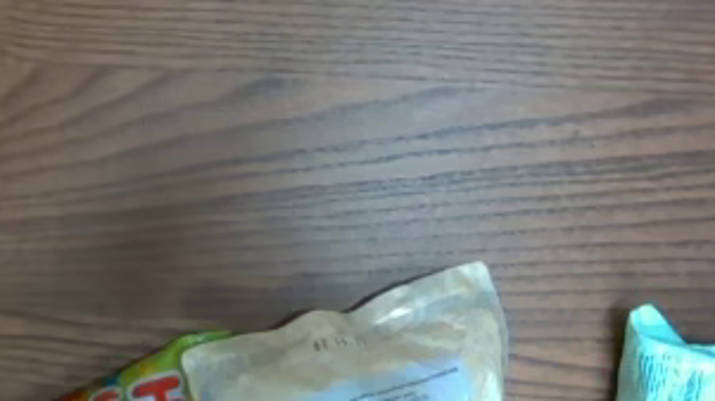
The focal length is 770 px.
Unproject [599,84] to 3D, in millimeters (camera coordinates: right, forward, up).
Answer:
(110, 386, 53)

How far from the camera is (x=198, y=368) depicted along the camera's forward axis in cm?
33.1

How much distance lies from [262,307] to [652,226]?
0.609 ft

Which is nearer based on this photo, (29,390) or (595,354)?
(29,390)

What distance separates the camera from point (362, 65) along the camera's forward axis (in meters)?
0.375

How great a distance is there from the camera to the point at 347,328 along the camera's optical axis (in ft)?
1.140

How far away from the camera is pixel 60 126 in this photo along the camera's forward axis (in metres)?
0.360

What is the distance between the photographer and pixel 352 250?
37.3 cm

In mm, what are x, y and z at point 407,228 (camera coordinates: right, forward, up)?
(22, 376, -14)

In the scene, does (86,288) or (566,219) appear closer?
(86,288)

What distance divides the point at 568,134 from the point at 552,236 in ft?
0.158

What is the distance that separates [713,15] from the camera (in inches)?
15.45

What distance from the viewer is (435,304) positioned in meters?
0.359

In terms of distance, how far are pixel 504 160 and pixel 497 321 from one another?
76 millimetres

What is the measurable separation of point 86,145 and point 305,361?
0.148m

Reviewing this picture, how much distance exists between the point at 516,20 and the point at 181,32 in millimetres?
157

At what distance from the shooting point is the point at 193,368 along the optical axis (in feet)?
1.086

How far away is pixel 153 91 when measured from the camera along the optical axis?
1.197ft

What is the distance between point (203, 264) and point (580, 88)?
0.195 metres

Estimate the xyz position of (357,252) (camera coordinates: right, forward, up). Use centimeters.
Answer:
(-0.1, 37.3, -2.5)
